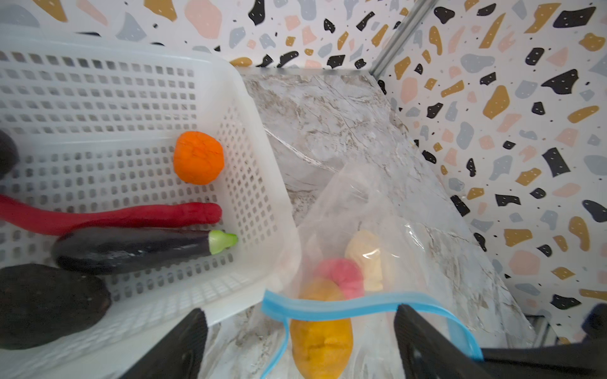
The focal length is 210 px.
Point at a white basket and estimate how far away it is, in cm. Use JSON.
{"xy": [100, 101], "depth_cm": 23.3}
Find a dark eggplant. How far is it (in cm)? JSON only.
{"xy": [91, 250], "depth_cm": 19.2}
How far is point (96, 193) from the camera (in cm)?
24.3
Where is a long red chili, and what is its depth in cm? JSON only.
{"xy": [161, 213], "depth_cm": 24.3}
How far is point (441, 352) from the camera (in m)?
0.066
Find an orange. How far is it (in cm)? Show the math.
Pixel: (199, 150)
Edge pixels: (194, 183), (204, 133)
Span in pixels = √((204 − 194)² + (183 − 133)²) = 51 px
True span ≈ 6.0 cm
Depth = focal length × true span / span in pixels = 210 × 6.0 / 51 = 24.7 cm
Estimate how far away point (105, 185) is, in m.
0.249
